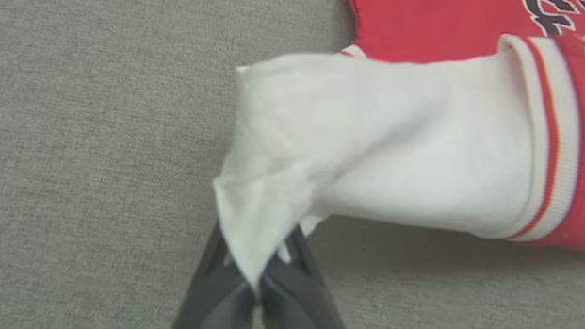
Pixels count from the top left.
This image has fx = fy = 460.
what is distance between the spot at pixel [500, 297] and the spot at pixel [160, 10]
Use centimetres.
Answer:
~19.1 centimetres
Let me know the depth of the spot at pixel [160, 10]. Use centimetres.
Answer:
~21.5 centimetres
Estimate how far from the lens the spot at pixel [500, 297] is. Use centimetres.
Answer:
~18.3 centimetres
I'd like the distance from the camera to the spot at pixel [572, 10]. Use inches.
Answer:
~12.6 inches
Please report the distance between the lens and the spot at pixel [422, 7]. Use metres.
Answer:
~0.268 metres
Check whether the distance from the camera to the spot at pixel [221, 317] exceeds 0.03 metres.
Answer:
Yes
